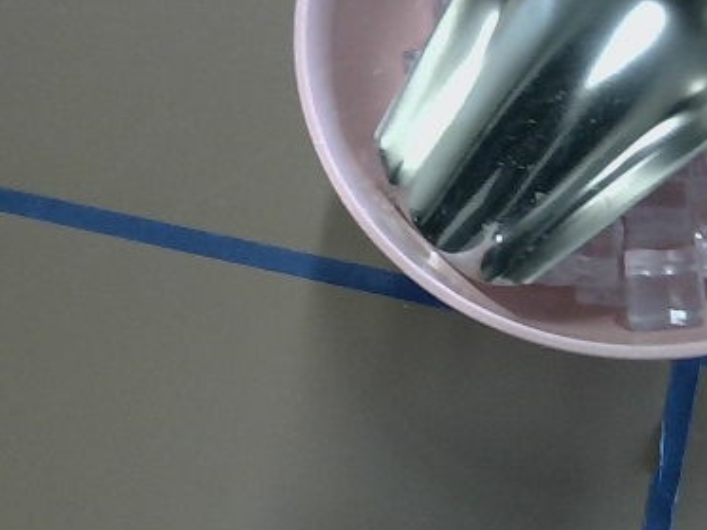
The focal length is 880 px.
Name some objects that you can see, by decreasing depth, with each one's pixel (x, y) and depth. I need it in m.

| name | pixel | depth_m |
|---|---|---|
| clear ice cube | [647, 226] | 0.292 |
| clear ice cube | [671, 194] | 0.292 |
| clear ice cube | [613, 296] | 0.291 |
| clear ice cube | [596, 265] | 0.289 |
| clear ice cube | [664, 288] | 0.289 |

